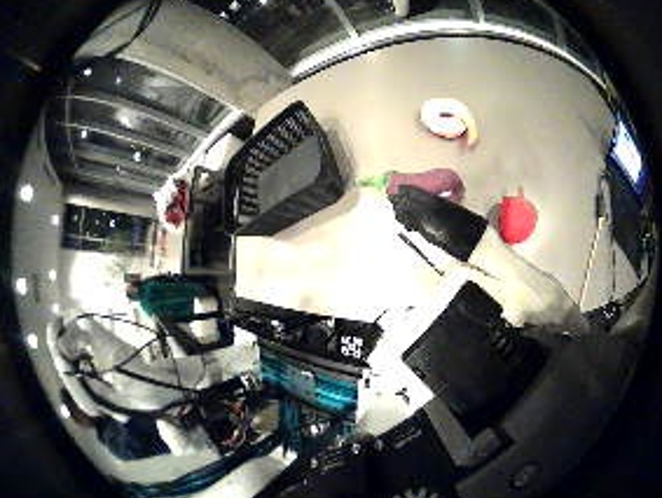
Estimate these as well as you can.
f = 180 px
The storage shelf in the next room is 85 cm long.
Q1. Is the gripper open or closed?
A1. It looks closed or nearly closed

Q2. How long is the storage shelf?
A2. The storage shelf is 85 cm long.

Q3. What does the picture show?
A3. A fisheye view shows a robot gripper over a pale table with a toy eggplant, a red round object, a white ring-shaped object and a black basket.

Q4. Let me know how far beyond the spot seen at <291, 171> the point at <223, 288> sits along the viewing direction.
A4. 137.4 centimeters.

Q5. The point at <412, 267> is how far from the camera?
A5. 34.9 centimeters.

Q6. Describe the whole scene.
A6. A robot gripper with black parts and teal-lit or teal-coloured hardware reaches over a light tabletop, seen through a fisheye lens. On the table are a purple eggplant-like object, a red round object, a white ring-shaped object and a black basket with holes in its side. Behind it is a room with bright lights and dark windows or panels.

